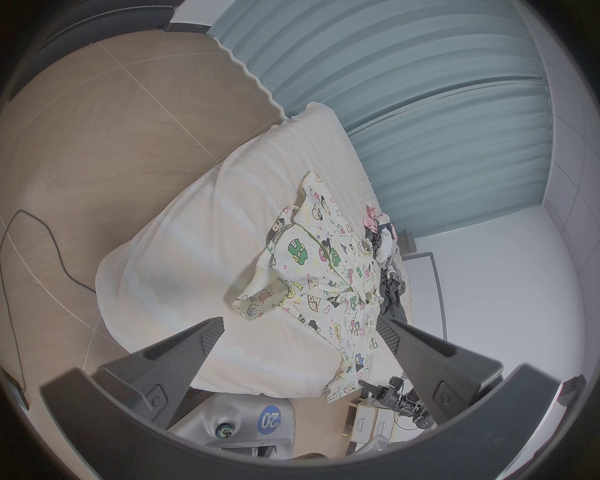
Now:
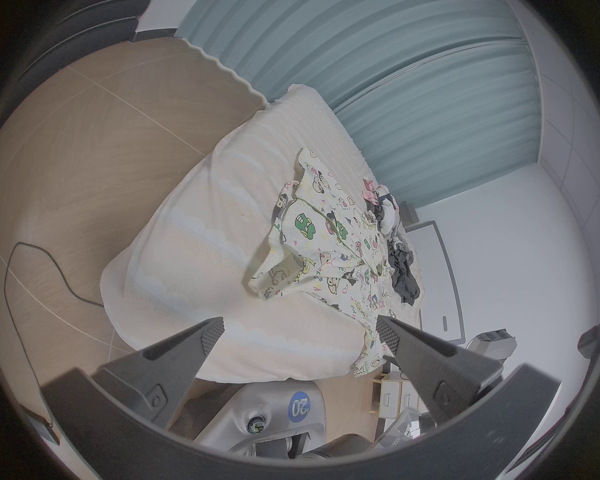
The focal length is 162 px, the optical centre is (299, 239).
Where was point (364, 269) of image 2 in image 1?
[350, 295]
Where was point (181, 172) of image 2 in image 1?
[190, 172]
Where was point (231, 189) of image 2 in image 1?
[231, 210]
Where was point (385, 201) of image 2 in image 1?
[384, 230]
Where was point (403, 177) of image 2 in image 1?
[406, 206]
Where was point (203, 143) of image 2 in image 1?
[216, 147]
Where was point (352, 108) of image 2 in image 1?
[364, 134]
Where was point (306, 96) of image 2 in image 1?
[323, 116]
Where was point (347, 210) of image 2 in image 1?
[344, 237]
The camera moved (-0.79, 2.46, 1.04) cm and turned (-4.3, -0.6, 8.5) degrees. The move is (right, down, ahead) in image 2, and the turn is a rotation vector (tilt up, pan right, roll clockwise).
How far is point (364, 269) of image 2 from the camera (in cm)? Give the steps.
Match in image 1: (350, 295)
Lens distortion: small
Without the rotation = (350, 295) rotated by (4.3, 0.6, -8.5) degrees = (357, 274)
Shift in x = 357 - 364 = -7 px, too small to triangulate
Depth by eye ≈ 42.9 cm
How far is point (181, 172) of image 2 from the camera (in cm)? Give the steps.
Match in image 1: (190, 172)
Lens distortion: too large to triangulate
Depth by eye ≈ 54.2 cm
